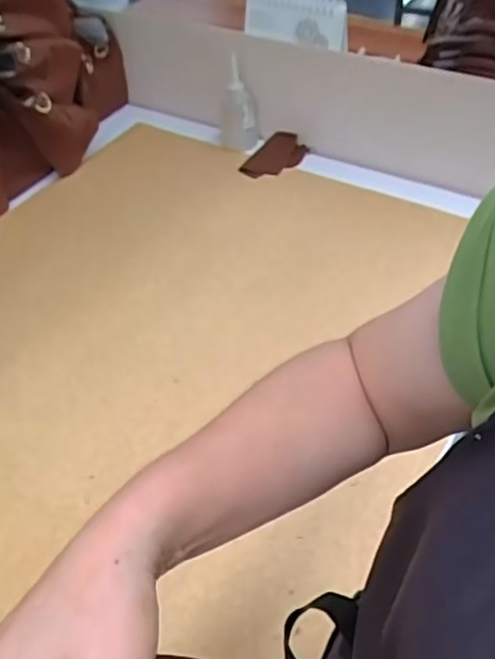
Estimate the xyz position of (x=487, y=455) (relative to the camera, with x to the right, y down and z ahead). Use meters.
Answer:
(0.094, 0.049, 0.248)

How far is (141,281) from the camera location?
0.897 m

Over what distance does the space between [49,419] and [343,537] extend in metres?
0.362

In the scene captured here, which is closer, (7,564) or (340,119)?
(7,564)

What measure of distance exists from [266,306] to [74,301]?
0.273 meters

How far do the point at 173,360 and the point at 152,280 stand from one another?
0.154m

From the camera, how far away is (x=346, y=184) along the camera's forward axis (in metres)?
1.062

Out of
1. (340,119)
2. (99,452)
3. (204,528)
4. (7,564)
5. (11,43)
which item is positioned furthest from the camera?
(340,119)

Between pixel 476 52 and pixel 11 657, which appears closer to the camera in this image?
pixel 11 657

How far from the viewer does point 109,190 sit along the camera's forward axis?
103.2 centimetres

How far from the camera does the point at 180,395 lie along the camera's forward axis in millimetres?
771

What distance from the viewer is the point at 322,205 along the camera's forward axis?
100.2 centimetres

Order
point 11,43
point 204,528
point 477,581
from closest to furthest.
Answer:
point 477,581, point 204,528, point 11,43

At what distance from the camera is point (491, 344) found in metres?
0.268

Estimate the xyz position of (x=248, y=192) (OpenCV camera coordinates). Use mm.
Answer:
(2, -226, 1038)

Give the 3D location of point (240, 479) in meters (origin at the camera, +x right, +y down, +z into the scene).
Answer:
(-0.004, 0.073, 0.306)

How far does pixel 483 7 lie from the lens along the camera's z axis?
102.6cm

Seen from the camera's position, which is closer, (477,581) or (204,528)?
(477,581)

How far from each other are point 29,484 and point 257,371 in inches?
11.82

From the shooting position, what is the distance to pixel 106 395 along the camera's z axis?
756mm

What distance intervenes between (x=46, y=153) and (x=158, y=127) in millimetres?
264

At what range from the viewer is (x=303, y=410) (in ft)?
1.104

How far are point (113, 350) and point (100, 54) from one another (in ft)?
1.866
